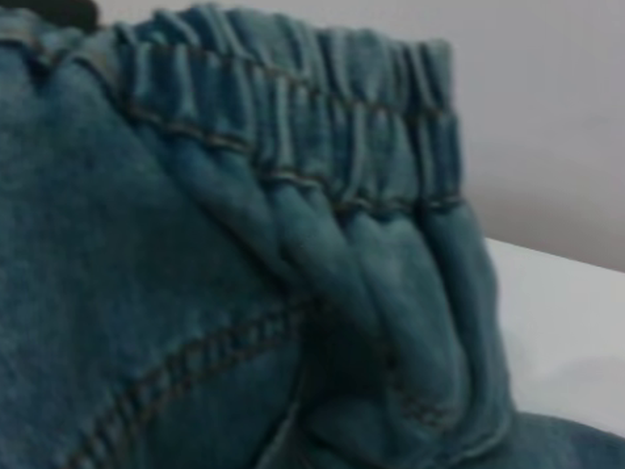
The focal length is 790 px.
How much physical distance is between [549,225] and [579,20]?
0.113 metres

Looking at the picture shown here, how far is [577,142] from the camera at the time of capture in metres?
0.373

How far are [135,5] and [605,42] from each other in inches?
13.21

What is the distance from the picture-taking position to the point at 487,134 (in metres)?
0.406

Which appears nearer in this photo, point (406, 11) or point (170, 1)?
point (406, 11)

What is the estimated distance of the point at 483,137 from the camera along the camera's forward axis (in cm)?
40.9

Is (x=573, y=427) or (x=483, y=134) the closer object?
(x=573, y=427)

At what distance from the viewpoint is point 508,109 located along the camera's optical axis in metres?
0.388

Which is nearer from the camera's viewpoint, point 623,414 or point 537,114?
point 623,414

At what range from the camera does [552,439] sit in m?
0.296

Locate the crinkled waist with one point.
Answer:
(302,95)

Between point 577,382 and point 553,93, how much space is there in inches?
5.13

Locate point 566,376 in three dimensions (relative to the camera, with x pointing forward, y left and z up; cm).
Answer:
(32.7, -10.2, -5.7)

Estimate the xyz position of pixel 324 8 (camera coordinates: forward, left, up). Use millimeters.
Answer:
(433, -7, 122)

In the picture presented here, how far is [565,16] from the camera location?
34.1 centimetres

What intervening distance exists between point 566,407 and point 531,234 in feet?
0.430

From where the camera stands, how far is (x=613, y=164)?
1.202 feet

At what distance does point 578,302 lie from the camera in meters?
0.361
